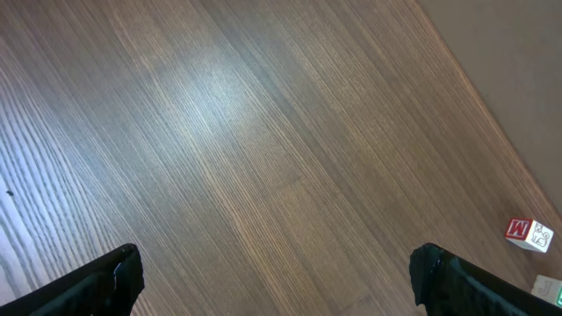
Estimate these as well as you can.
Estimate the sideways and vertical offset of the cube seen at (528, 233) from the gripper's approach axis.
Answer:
right: 306 mm, down: 164 mm
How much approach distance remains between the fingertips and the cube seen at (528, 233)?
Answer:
approximately 203 mm
